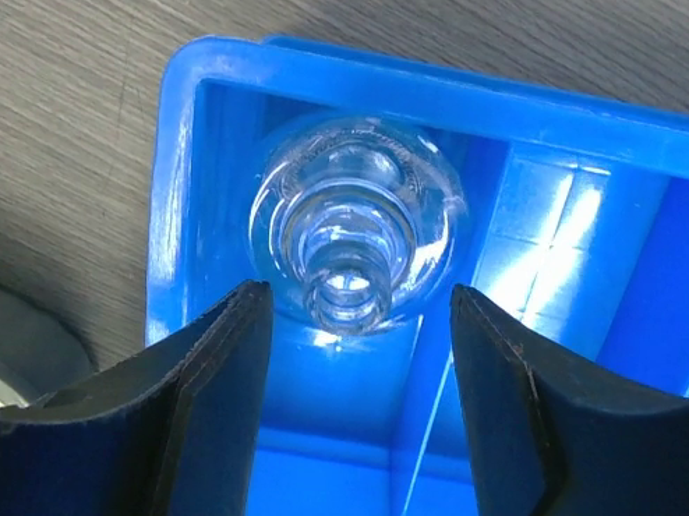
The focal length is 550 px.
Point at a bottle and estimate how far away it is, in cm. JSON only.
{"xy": [360, 208], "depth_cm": 15.2}
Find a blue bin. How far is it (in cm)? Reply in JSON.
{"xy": [645, 236], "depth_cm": 22.7}
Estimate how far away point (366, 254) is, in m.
0.15
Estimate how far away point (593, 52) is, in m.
0.20
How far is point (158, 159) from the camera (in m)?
0.14
